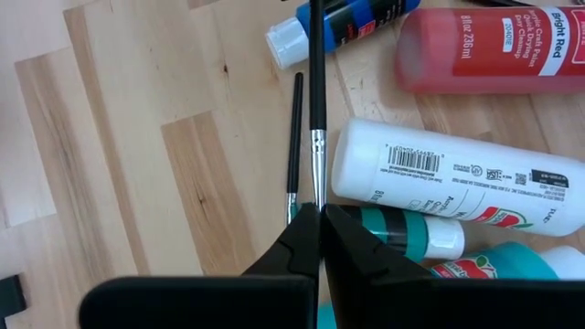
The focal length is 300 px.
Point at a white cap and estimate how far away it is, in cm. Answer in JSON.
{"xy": [287, 37], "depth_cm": 18.3}
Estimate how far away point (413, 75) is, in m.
0.176
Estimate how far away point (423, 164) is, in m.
0.158
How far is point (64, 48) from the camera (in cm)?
21.0
